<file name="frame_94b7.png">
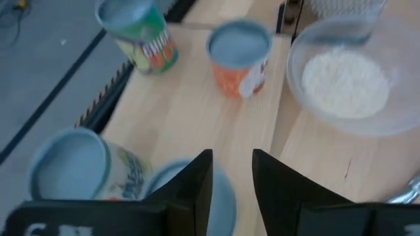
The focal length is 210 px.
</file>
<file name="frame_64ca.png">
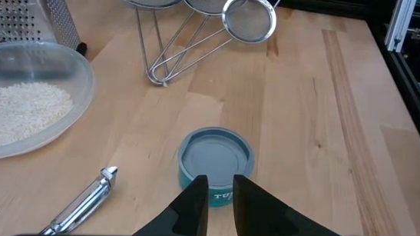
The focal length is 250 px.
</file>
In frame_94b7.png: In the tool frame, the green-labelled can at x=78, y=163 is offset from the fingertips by 11.4 cm to the left, 3.3 cm down and 4.6 cm forward.
